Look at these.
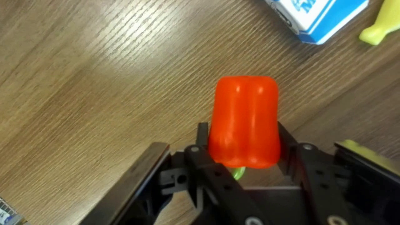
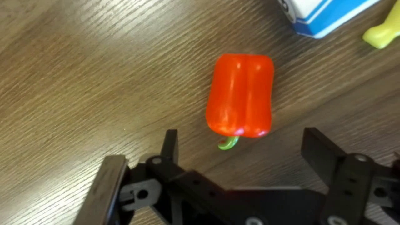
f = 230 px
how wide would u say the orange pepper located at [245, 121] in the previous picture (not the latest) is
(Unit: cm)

About 4.2 cm

